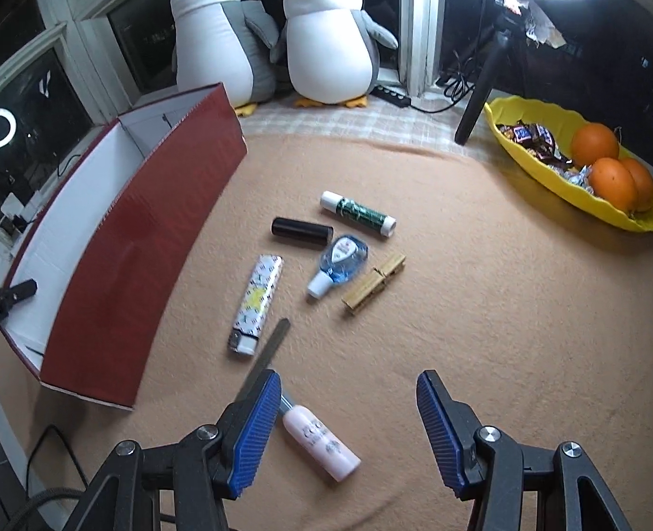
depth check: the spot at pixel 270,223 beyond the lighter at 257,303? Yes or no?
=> Yes
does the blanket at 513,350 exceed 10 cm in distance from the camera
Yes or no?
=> Yes
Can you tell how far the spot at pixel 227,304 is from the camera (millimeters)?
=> 231 mm
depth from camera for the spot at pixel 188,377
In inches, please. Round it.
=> 8 in
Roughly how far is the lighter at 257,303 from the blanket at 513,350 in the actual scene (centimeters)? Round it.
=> 20 cm
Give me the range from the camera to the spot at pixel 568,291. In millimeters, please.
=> 197 mm
